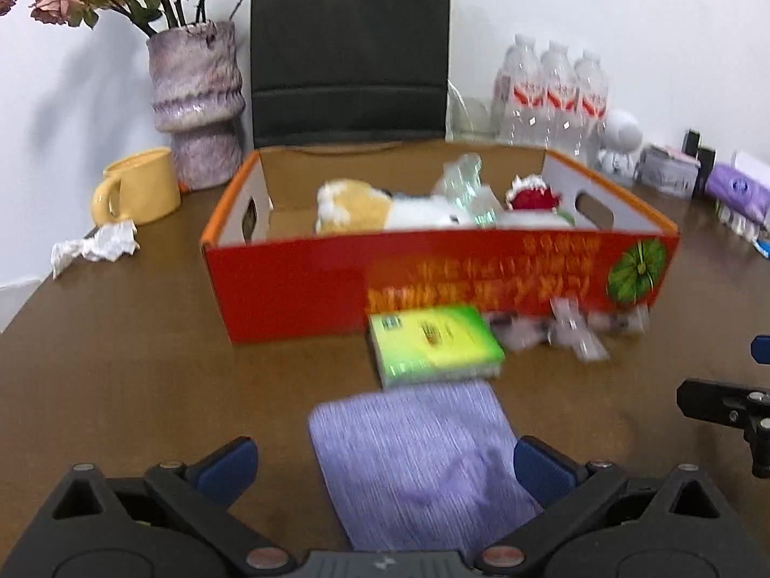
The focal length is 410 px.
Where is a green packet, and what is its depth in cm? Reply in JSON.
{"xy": [447, 343], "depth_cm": 21.6}
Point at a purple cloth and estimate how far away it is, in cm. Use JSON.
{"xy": [416, 468], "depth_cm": 16.0}
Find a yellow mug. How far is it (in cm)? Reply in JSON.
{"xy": [138, 189], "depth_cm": 38.8}
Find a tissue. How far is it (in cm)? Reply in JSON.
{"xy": [111, 241], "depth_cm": 34.8}
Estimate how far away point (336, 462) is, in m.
0.17
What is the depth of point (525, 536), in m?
0.07
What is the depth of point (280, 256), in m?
0.20
